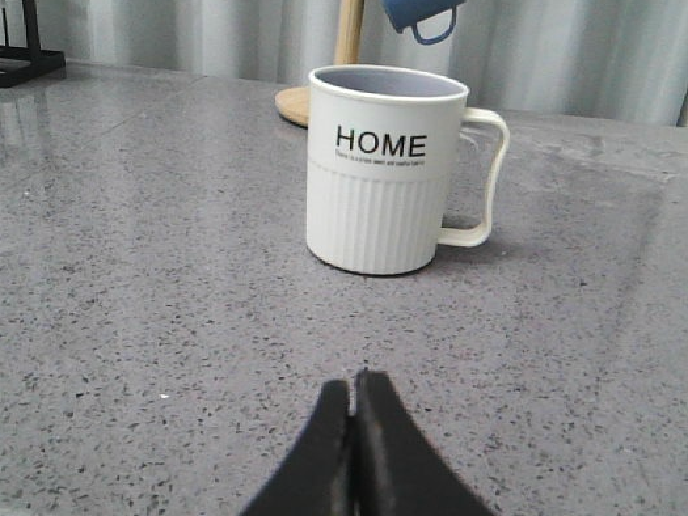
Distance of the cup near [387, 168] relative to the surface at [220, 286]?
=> About 10 centimeters
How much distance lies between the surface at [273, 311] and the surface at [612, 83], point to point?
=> About 60 centimeters
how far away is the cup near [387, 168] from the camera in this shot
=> About 31 centimeters
